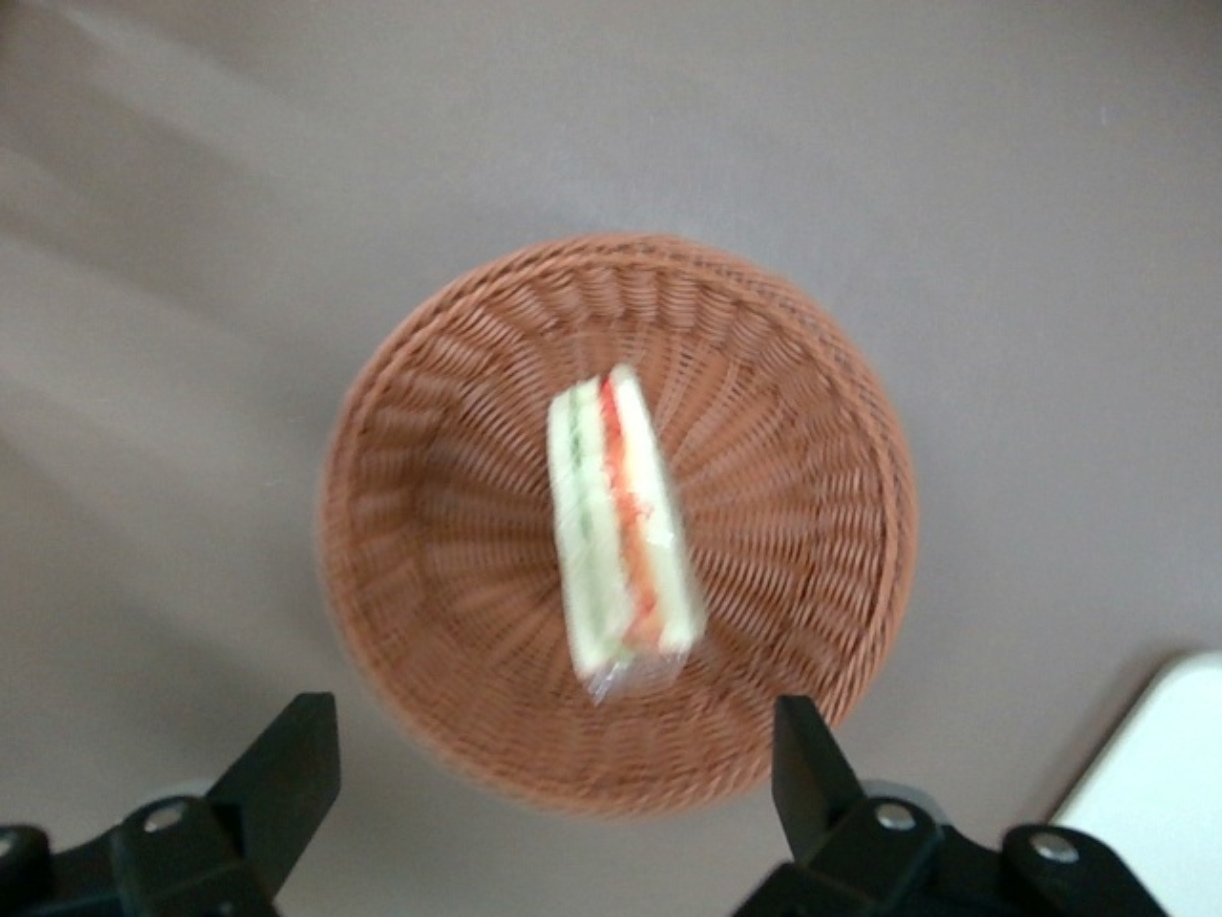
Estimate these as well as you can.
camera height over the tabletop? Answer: approximately 40.7 cm
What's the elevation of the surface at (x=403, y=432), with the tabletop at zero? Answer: approximately 2.8 cm
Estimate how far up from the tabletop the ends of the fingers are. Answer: approximately 25.3 cm
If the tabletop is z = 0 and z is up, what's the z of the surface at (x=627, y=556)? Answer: approximately 10.6 cm
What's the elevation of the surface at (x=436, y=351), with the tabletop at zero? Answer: approximately 4.2 cm
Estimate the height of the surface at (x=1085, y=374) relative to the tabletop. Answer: approximately 0.0 cm
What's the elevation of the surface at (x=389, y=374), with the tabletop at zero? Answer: approximately 5.3 cm
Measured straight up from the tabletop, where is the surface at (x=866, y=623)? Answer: approximately 5.1 cm
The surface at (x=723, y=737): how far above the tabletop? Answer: approximately 3.7 cm
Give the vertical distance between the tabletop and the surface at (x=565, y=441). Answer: approximately 5.4 cm
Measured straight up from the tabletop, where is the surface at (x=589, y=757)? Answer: approximately 3.5 cm
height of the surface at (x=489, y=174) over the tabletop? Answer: approximately 0.0 cm
